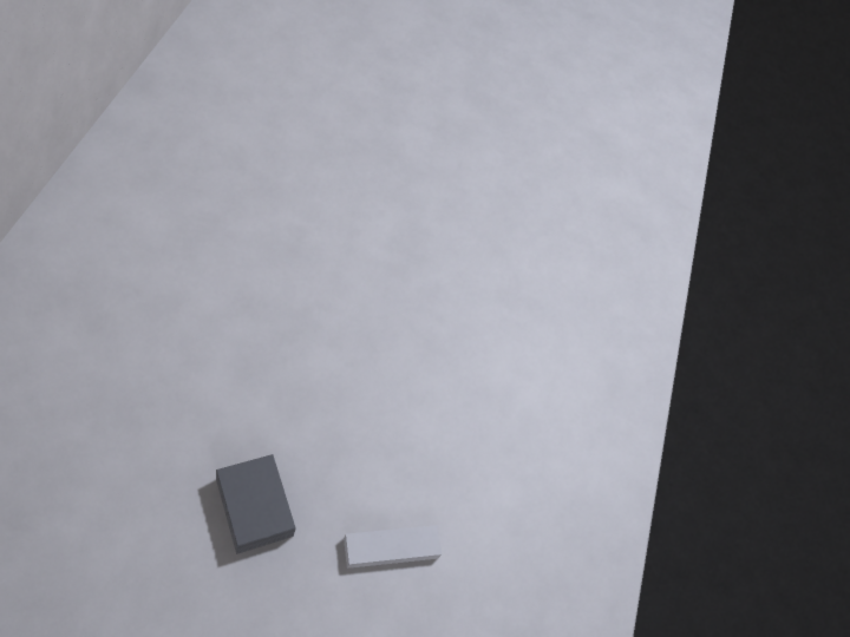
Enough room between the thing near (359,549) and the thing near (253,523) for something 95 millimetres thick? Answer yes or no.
no
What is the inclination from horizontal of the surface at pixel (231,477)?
around 0°
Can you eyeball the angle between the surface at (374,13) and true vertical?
around 90°
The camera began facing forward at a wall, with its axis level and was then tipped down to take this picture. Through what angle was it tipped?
around 57°
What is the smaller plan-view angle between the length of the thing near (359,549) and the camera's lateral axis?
around 9°
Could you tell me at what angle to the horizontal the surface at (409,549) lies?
around 0°
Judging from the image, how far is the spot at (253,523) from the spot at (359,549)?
around 110 millimetres
